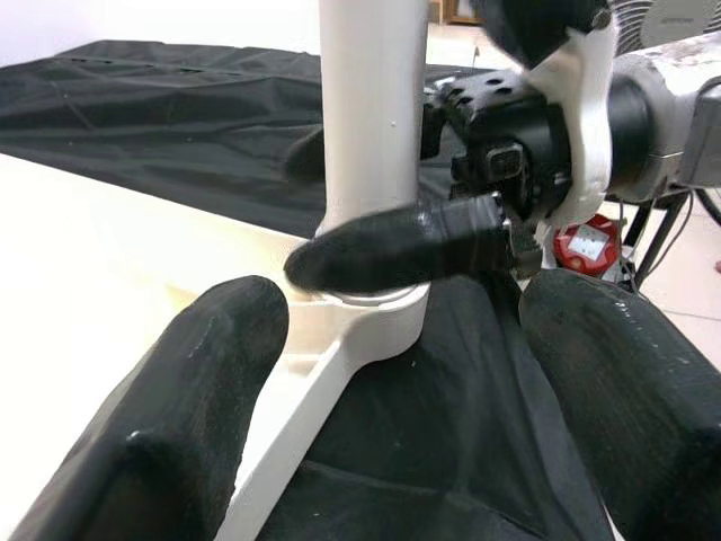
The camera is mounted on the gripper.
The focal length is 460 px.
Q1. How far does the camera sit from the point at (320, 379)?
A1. It's about 6.3 in away.

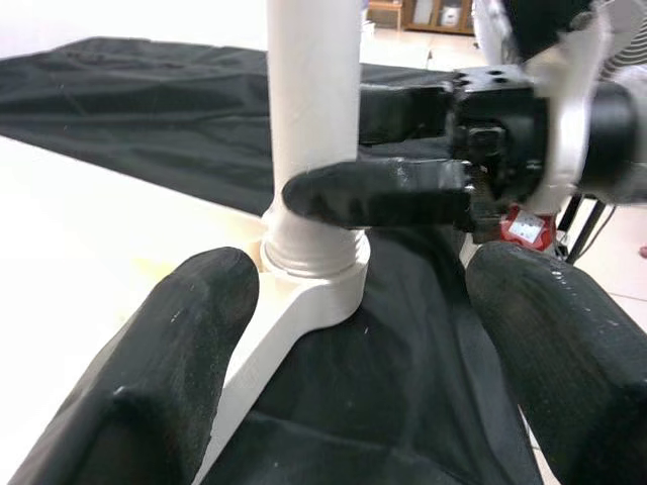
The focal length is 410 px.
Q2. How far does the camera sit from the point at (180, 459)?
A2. It's about 2.5 in away.

